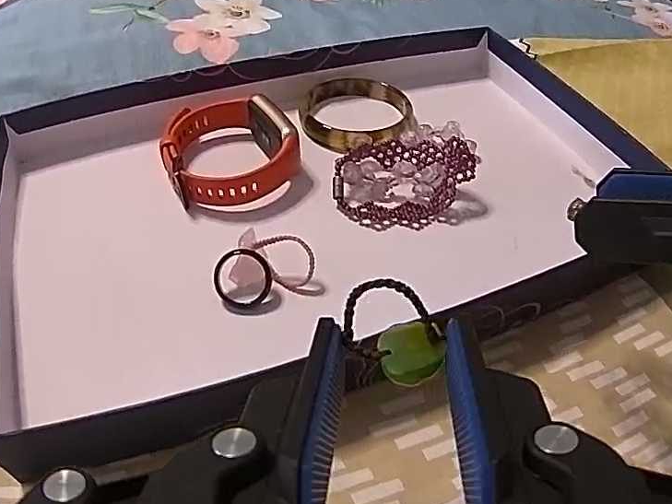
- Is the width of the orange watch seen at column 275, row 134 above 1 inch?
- yes
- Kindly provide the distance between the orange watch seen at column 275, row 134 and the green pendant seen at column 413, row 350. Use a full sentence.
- A straight line from the orange watch seen at column 275, row 134 to the green pendant seen at column 413, row 350 would be 6.3 inches long.
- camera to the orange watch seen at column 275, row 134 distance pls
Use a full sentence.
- The distance between the lens and the orange watch seen at column 275, row 134 is 10.3 inches.
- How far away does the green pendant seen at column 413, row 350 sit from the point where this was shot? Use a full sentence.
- The green pendant seen at column 413, row 350 appears at a camera distance of 4.9 inches.
